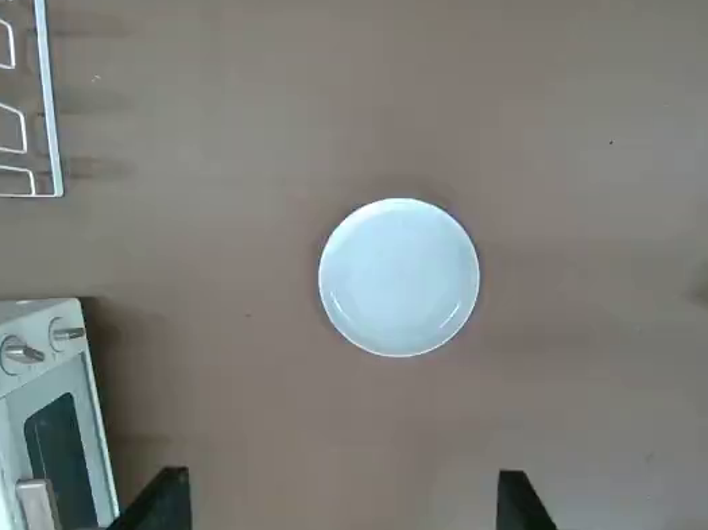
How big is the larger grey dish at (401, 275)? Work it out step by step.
Physical size ≈ 18.6 cm
Edge pixels: (317, 277), (479, 277)
Size in the image = 479 − 317 = 162 px
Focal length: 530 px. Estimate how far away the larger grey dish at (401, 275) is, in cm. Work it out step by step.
Distance = focal length × physical size ÷ size in the image = 530 × 18.6 ÷ 162 = 60.9 cm
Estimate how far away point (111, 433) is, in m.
0.661
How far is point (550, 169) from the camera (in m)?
0.595
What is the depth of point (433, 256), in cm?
60.5
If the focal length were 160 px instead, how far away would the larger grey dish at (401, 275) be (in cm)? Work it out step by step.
Distance = focal length × physical size ÷ size in the image = 160 × 18.6 ÷ 162 = 18.4 cm
